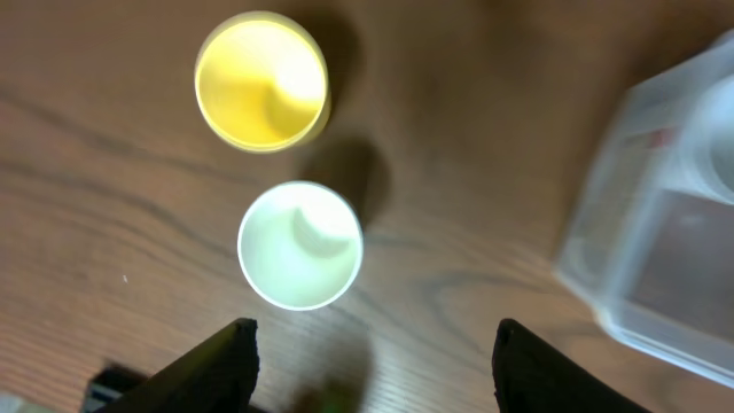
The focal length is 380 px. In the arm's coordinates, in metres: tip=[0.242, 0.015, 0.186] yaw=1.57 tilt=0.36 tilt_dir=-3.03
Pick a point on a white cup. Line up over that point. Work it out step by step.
White cup: at (299, 239)
Where the gripper would land: (382, 227)
Offset right in the image ≈ -0.063 m
Offset up in the image ≈ -0.009 m
Image right, in the arm's axes = (cos(yaw), sin(yaw)) = (cos(1.57), sin(1.57)) = (0.001, 1.000)
Image up, in the arm's axes = (-sin(yaw), cos(yaw)) = (-1.000, 0.001)
Move = offset right × image right + offset up × image up = -0.063 × (0.001, 1.000) + (-0.009) × (-1.000, 0.001) = (0.009, -0.063) m
New position = tip + move = (0.242, 0.015) + (0.009, -0.063) = (0.251, -0.048) m
Length of the move = √(0.009² + (-0.063)²) = 0.064 m
Lined up to begin with (within 0.02 m)? 0.064 ≥ 0.02, so no
